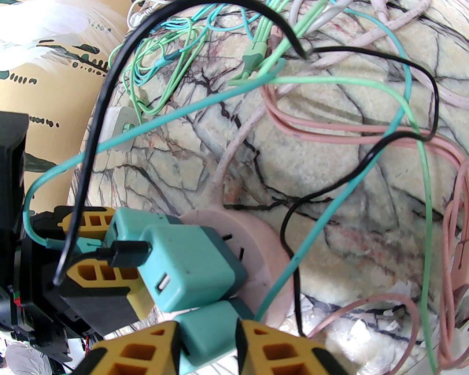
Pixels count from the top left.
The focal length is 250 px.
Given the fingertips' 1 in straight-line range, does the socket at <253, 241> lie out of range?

yes

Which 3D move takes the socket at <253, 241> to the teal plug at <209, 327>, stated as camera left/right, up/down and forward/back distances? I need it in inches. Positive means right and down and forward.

(-0.9, 1.2, -1.3)

